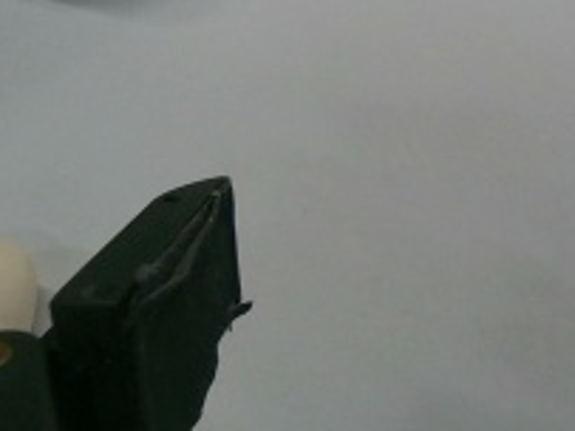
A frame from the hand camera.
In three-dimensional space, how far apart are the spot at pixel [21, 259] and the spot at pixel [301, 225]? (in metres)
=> 0.077 m
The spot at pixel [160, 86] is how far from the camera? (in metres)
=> 0.241 m
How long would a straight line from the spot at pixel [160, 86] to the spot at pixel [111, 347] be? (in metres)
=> 0.185 m
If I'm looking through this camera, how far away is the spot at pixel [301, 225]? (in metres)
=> 0.195 m
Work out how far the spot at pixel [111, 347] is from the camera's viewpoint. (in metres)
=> 0.070 m
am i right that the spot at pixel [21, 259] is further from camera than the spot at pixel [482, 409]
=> yep
